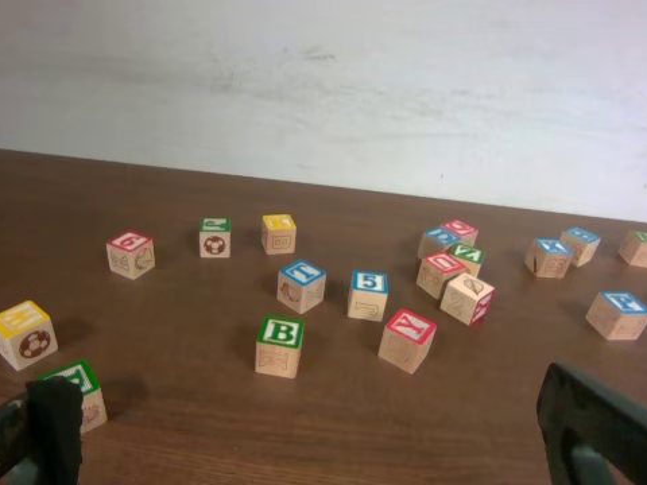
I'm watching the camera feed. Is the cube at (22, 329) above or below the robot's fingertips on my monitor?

Above

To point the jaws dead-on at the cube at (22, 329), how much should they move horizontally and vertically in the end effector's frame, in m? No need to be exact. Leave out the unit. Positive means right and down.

(-0.19, 0.11)

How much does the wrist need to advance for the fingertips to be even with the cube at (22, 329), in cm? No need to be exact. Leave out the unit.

17

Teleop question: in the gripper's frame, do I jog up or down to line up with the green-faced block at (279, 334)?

down

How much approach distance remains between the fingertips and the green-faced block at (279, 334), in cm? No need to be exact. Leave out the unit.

18

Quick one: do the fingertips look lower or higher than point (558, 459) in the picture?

Higher

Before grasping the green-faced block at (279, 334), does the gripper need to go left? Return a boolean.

True

